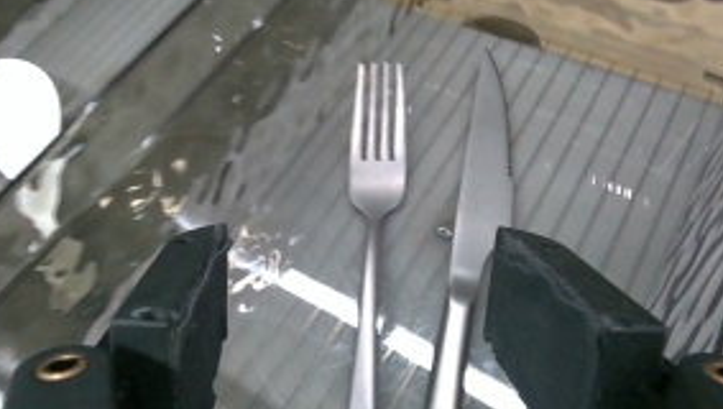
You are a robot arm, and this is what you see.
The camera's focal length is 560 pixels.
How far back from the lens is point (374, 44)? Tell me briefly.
The depth is 281 mm.
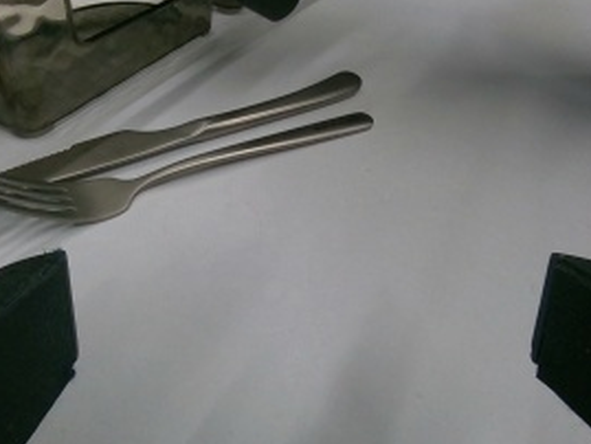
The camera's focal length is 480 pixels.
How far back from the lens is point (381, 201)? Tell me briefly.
The depth is 219 mm.
